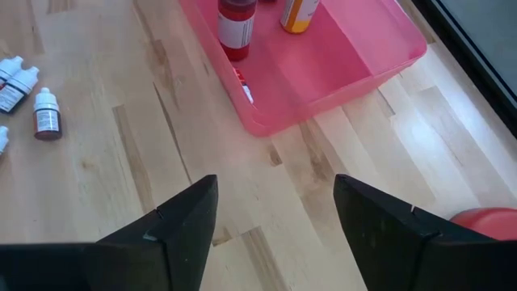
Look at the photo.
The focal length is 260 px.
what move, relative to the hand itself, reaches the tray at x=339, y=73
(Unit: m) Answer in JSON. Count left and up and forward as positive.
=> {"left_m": -0.083, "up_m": 0.027, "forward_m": 0.214}
